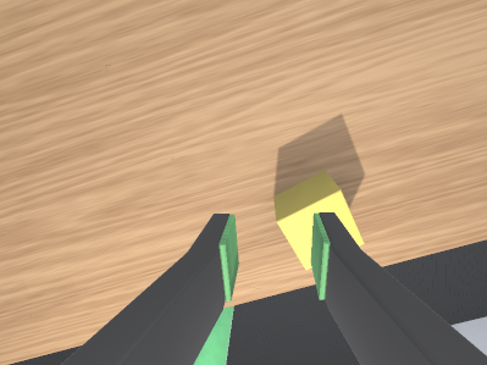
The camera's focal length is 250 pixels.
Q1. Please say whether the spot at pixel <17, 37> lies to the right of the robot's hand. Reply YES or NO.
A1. NO.

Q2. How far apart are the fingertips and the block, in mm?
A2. 72 millimeters.

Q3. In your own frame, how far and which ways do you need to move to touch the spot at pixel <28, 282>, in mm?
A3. Left: 233 millimeters; down: 107 millimeters; forward: 108 millimeters.

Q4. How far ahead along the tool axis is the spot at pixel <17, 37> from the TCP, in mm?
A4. 108 millimeters.

